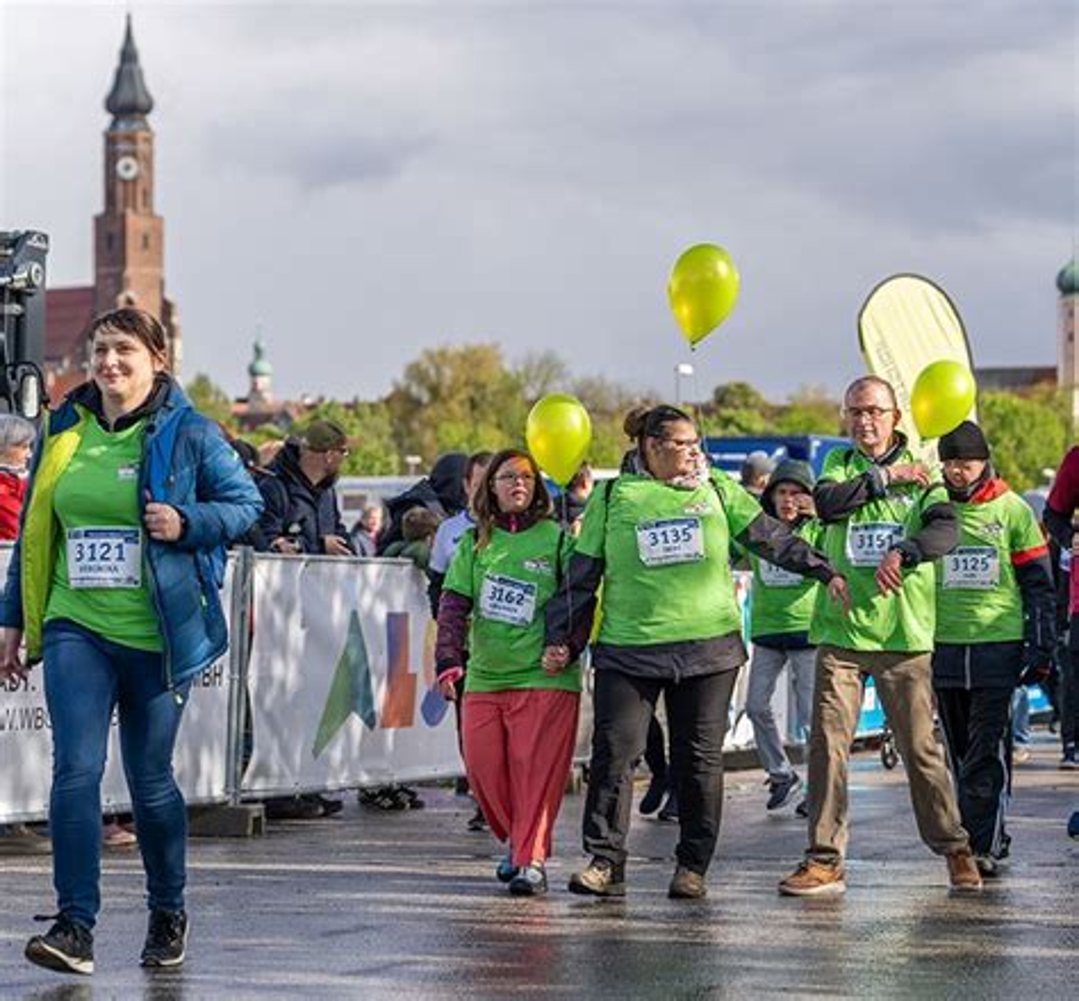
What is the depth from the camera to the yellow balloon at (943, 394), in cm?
1153.9
